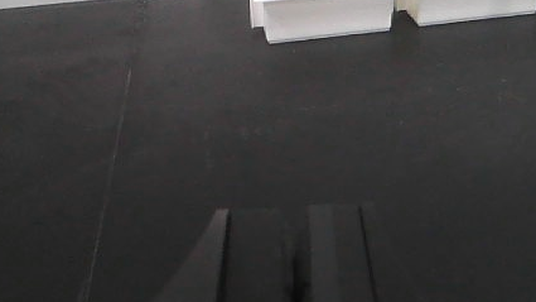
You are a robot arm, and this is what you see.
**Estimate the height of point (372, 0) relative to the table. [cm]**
3.8 centimeters

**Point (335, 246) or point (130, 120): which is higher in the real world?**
point (335, 246)

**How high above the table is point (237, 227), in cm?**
17.9 centimeters

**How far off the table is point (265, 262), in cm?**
18.0 centimeters

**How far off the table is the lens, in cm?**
24.8 centimeters

